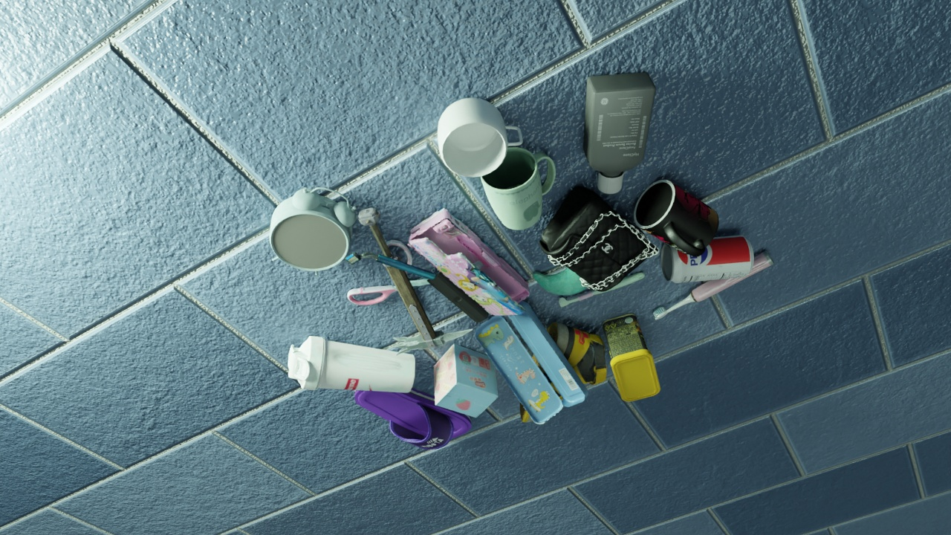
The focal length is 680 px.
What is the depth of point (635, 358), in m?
1.217
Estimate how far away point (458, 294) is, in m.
1.161
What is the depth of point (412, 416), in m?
1.315
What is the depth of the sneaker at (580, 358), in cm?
128.9
